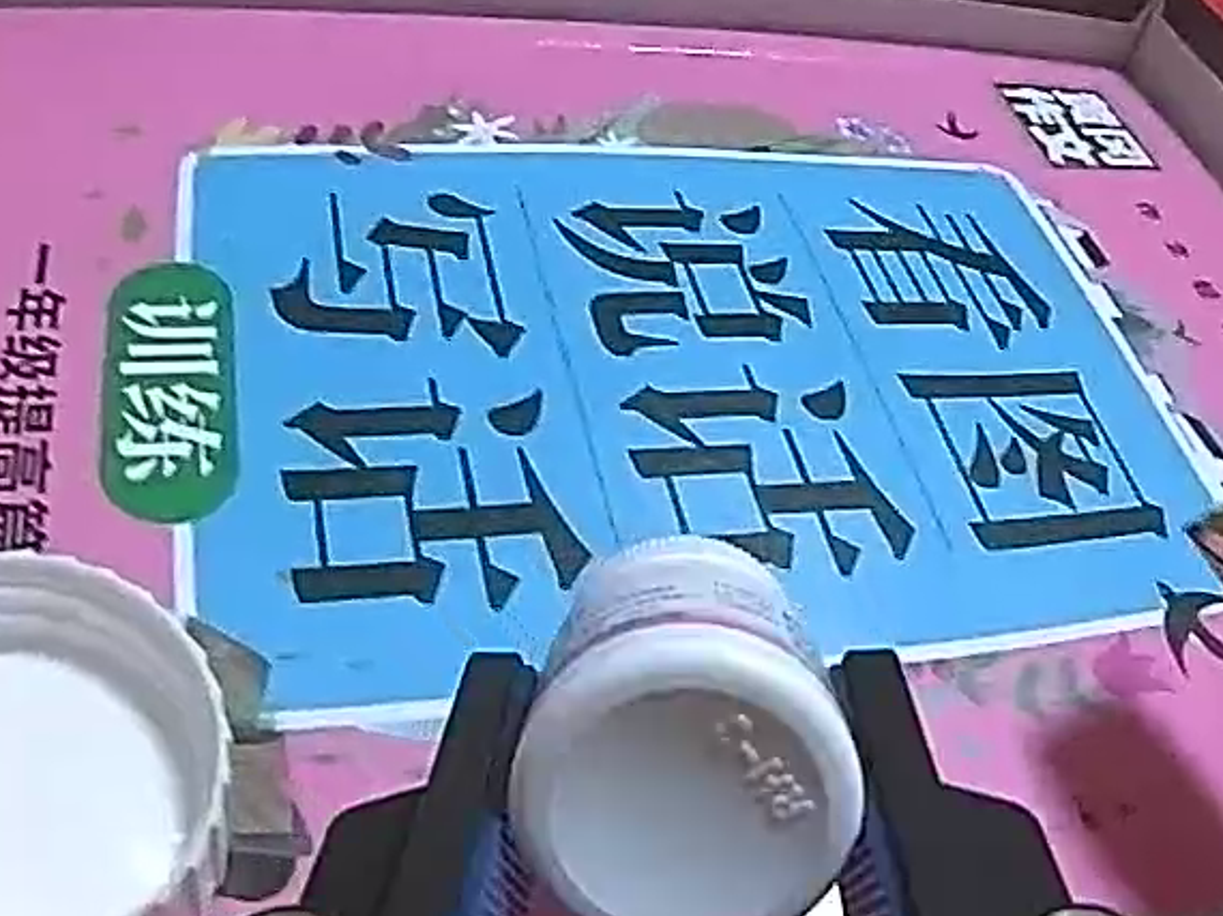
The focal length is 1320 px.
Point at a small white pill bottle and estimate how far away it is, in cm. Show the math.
Location: (685, 764)
Opposite edges: (539, 688), (860, 816)
Size in pixels = √((860 − 539)² + (816 − 688)²) = 346 px
Physical size ≈ 2.6 cm
Distance from the camera = focal length × physical size ÷ size in pixels = 1320 × 2.6 ÷ 346 = 9.9 cm
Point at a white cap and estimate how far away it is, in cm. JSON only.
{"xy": [7, 734], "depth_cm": 12.8}
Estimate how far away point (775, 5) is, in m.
0.29
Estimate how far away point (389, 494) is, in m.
0.18
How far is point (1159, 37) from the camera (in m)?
0.32
